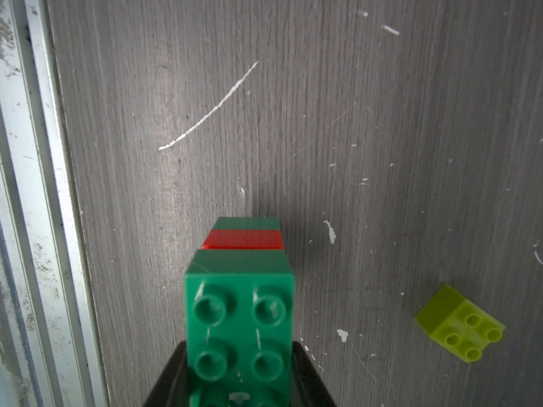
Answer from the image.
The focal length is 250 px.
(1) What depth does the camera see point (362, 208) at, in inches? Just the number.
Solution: 6.7
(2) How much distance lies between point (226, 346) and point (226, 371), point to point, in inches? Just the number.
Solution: 0.2
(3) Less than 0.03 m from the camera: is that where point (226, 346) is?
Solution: nope
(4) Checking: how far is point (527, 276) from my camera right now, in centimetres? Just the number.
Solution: 18.2
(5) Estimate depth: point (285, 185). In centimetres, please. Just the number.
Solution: 16.6
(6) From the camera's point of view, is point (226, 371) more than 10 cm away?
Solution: nope
